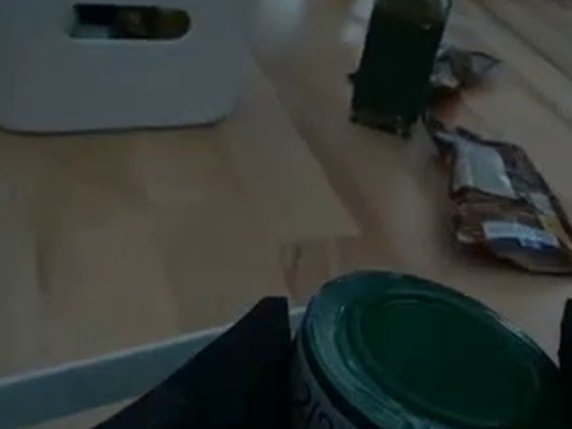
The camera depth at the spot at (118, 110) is 13 inches.
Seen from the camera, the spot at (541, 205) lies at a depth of 13 inches.
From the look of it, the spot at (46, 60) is 12 inches from the camera.
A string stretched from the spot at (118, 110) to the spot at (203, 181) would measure 2 inches.
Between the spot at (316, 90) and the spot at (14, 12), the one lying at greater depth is the spot at (316, 90).
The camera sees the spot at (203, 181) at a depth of 13 inches.
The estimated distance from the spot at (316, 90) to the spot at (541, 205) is 6 inches.
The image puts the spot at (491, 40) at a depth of 22 inches.
